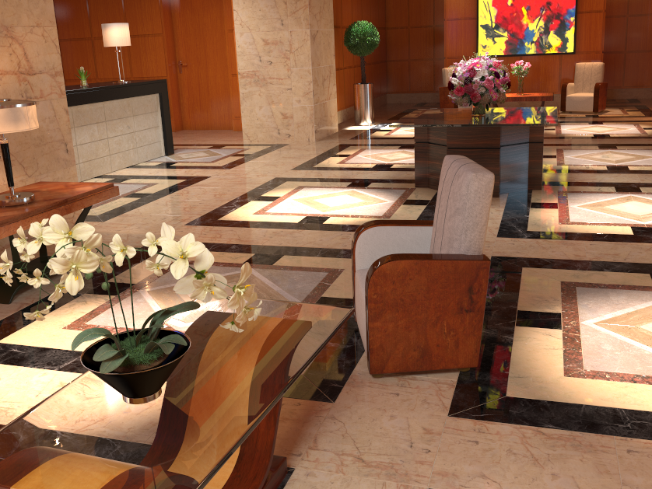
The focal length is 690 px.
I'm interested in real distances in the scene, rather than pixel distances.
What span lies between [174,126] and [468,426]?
38.4ft

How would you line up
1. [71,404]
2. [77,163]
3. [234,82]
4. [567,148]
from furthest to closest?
[234,82], [567,148], [77,163], [71,404]

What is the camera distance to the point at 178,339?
6.96ft

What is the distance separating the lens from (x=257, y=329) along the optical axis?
8.80 ft

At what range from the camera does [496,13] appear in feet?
46.8

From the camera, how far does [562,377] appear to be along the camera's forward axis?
127 inches

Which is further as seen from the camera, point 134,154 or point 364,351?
point 134,154

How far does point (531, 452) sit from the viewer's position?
2659 mm

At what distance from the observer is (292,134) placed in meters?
11.4

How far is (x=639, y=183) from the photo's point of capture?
7146 millimetres

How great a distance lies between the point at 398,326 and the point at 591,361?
989mm

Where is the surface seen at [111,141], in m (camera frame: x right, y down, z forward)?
(-2.90, -1.39, 9.29)

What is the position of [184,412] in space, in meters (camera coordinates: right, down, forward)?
(-0.43, 0.51, 2.10)

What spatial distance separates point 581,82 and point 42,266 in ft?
38.8

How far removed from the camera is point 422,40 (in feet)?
55.9

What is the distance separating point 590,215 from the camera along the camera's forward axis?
236 inches

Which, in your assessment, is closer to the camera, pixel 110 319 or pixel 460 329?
pixel 460 329

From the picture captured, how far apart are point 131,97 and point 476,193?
759 cm

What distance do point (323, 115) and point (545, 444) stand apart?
9524mm

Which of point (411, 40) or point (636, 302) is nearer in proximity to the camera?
point (636, 302)

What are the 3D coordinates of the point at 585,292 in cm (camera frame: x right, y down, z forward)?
(160, 30, 424)

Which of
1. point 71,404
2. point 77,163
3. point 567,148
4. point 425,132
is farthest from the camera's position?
point 567,148

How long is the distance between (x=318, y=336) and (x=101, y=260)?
36.1 inches
